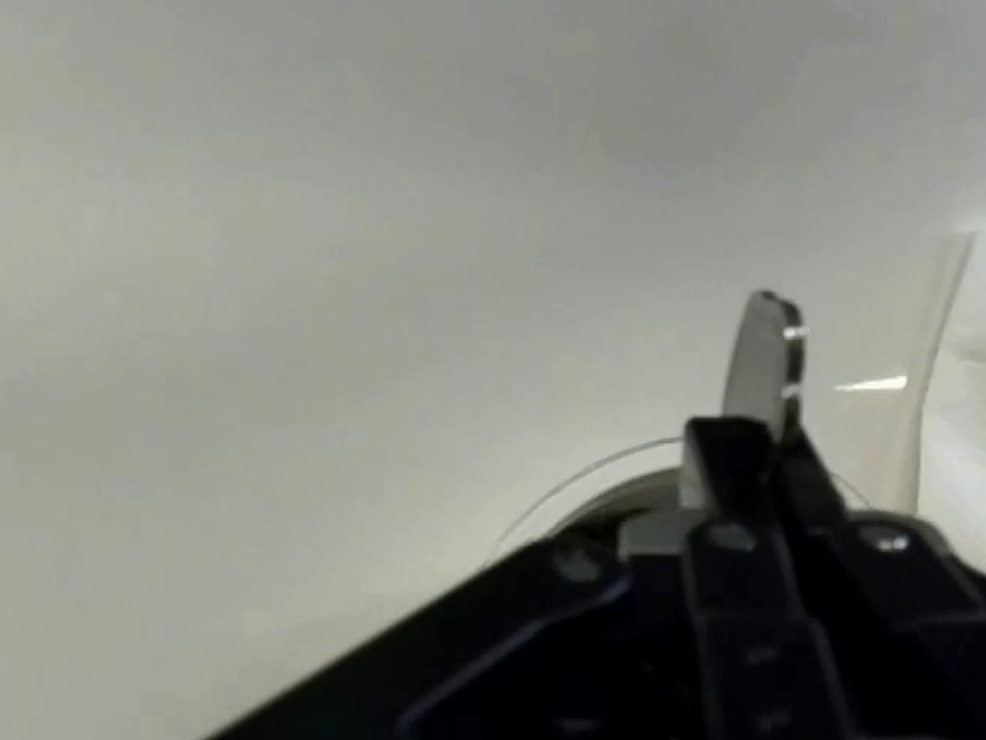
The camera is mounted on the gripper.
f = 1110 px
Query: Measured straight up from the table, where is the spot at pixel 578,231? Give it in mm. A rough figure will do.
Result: ~0 mm
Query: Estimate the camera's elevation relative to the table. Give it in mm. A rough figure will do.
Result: ~297 mm
